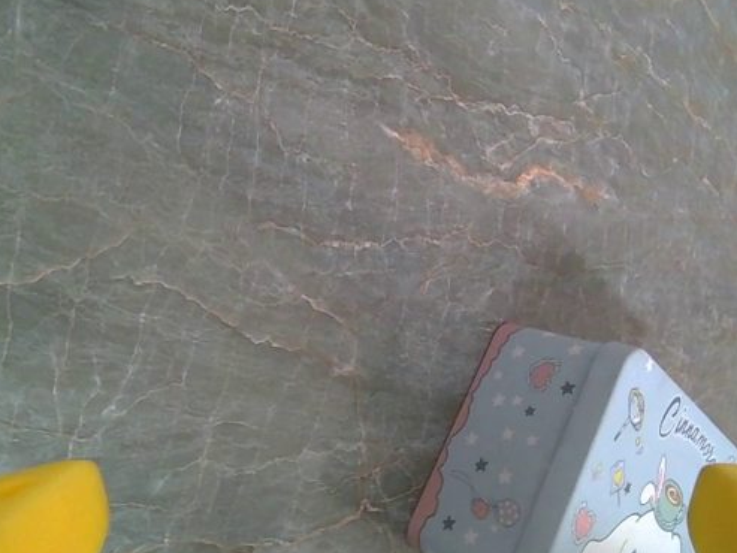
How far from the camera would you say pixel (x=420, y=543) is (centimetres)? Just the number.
27.6

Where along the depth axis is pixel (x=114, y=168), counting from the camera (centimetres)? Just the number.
18.6

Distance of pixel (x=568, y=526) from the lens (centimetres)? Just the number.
23.4

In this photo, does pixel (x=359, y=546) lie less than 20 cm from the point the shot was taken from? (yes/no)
No.

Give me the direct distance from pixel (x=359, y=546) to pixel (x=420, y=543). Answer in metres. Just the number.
0.030

